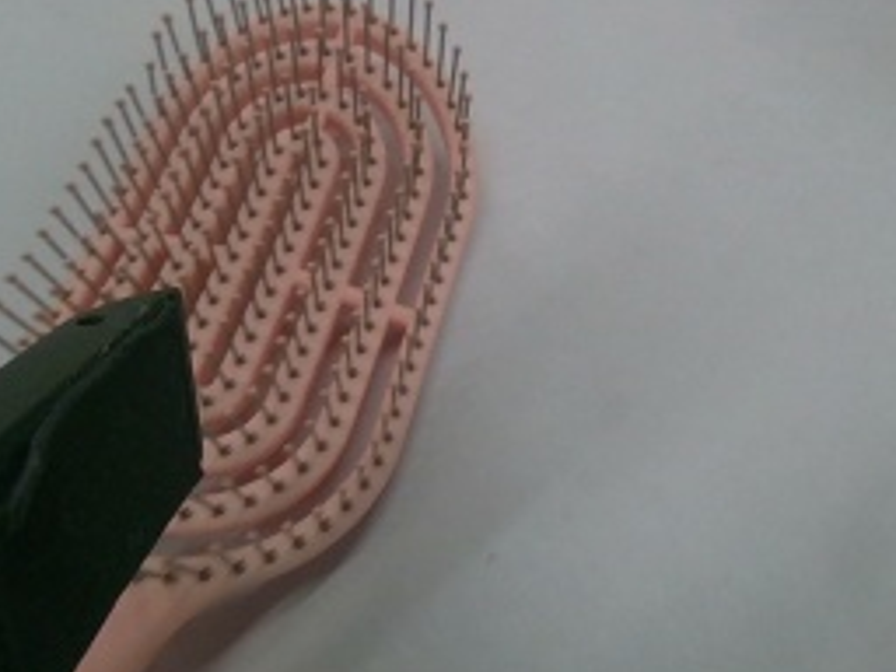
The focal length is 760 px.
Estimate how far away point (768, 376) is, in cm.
16.3
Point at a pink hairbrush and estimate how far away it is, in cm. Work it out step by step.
Location: (274, 190)
Opposite edges: (45, 232), (400, 449)
Size in the image = sqrt((400 - 45)**2 + (449 - 232)**2) = 416 px
True size ~ 8.9 cm
Distance = focal length * true size / size in the image = 760 * 8.9 / 416 = 16.3 cm
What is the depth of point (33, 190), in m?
0.16
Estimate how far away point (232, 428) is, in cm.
14.5
